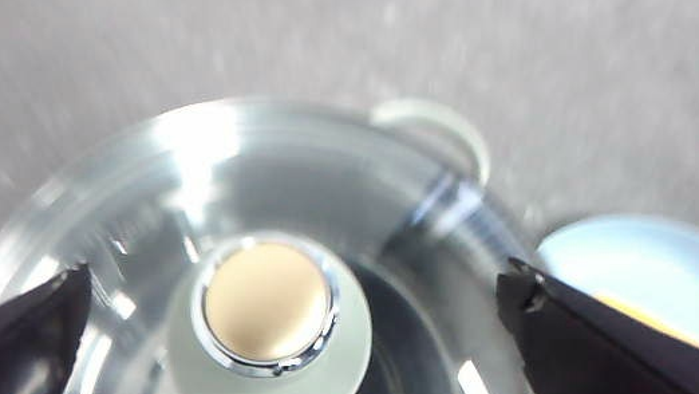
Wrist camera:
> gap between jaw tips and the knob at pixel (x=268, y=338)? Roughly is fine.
About 2 in
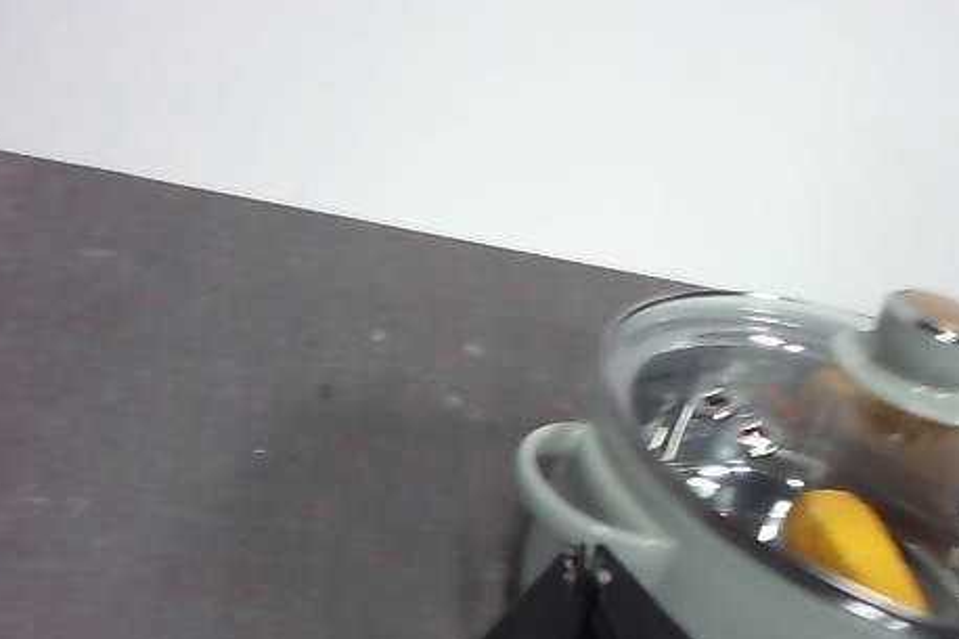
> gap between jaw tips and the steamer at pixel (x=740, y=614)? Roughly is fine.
About 7 in
